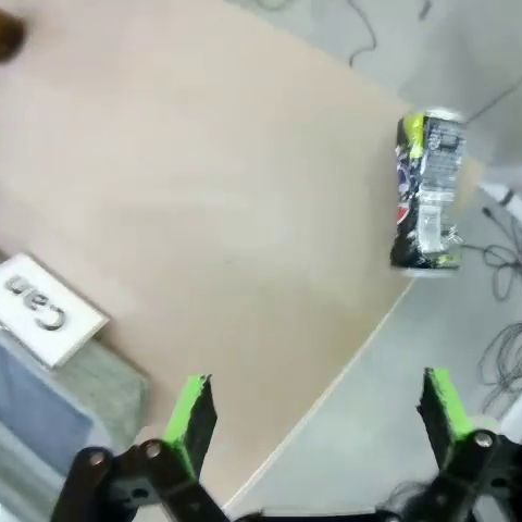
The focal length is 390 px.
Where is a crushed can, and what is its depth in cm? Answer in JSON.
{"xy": [429, 195], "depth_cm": 25.0}
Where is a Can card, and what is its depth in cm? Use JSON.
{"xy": [38, 310], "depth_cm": 26.6}
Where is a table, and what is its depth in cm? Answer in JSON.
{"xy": [181, 163], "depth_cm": 29.1}
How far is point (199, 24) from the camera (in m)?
0.272
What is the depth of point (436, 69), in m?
1.078
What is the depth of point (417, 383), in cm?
123.9
